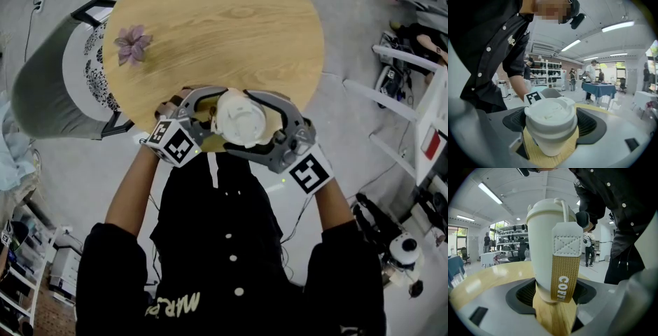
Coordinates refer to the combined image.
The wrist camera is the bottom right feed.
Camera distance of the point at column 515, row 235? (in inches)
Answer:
Approx. 83.2 in
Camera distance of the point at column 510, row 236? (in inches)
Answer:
Approx. 73.8 in
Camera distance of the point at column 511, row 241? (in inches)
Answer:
Approx. 77.5 in
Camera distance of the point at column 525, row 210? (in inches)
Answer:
Approx. 81.7 in
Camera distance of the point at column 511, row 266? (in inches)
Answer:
Approx. 10.7 in
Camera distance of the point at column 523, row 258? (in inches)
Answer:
Approx. 66.7 in
